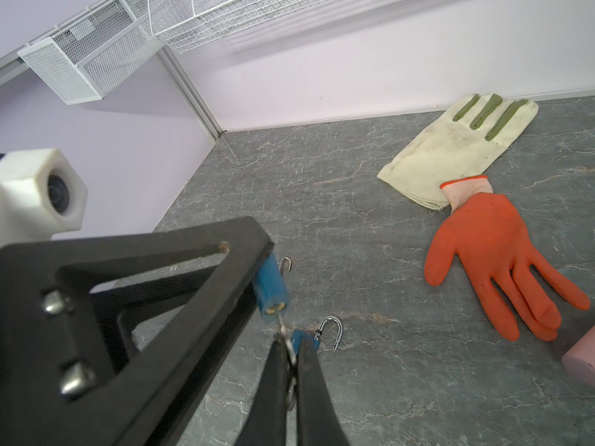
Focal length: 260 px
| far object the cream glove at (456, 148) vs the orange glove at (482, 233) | cream glove |
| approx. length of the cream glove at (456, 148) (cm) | 24.0 |
